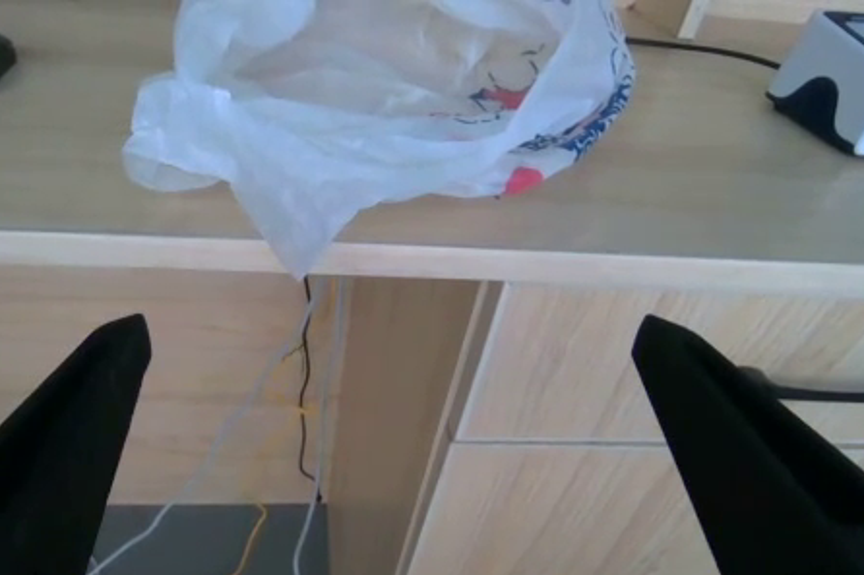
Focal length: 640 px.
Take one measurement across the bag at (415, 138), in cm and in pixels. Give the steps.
Physical span: about 21.8 cm
Opposite edges: (130, 138), (597, 138)
Span in the image = 597 - 130 = 467 px
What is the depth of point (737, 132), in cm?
43.5
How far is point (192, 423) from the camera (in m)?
1.028
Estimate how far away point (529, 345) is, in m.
0.334
